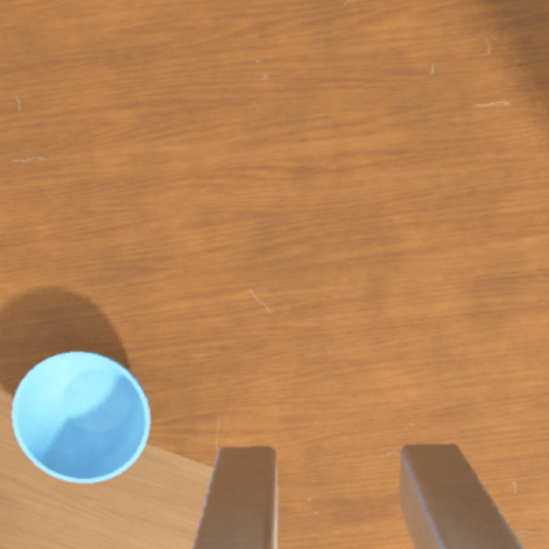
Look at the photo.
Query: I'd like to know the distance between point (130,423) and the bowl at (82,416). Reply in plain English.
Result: Measured in 3D, the distance from point (130,423) to the bowl at (82,416) is 0.039m.
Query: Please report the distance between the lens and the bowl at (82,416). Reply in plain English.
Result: The camera is separated from the bowl at (82,416) by 0.422m.
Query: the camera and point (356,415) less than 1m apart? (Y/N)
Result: Y
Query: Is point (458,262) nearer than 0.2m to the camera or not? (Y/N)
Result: N
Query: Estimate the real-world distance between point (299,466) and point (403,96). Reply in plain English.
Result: distance from point (299,466) to point (403,96) is roughly 0.288m
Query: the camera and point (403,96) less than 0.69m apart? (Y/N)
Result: Y
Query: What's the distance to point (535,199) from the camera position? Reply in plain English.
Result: Point (535,199) has a depth from the camera of 0.399m.
